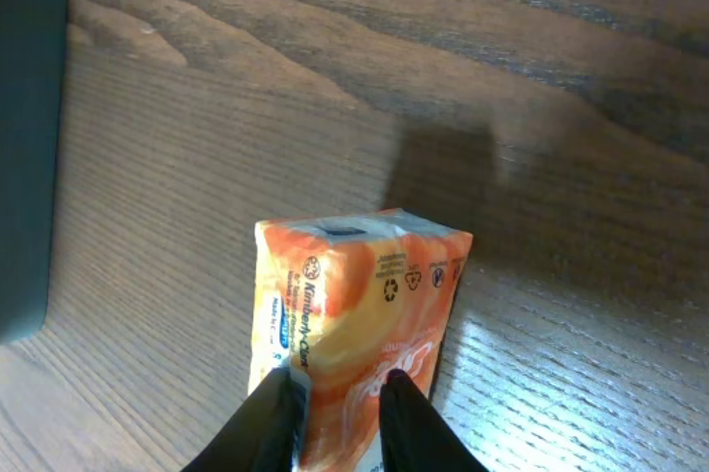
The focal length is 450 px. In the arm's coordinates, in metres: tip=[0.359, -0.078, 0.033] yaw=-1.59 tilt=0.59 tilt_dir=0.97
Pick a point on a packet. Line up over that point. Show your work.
Packet: pixel (358, 274)
Spot straight below the gripper: (327, 393)
Error right in the image ≈ 0.007 m
Error up in the image ≈ 0.028 m
Image right, in the arm's axes = (cos(yaw), sin(yaw)) = (cos(-1.59), sin(-1.59)) = (-0.019, -1.000)
Image up, in the arm's axes = (-sin(yaw), cos(yaw)) = (1.000, -0.019)
Move = error right * image right + error up * image up = 0.007 * (-0.019, -1.000) + 0.028 * (1.000, -0.019) = (0.028, -0.008) m
Target = tip + move = (0.359, -0.078) + (0.028, -0.008) = (0.387, -0.086) m
Length of the move = sqrt(0.028^2 + (-0.008)^2) = 0.029 m
Lined up before moving (within 0.02 m)? 0.029 >= 0.02, so no
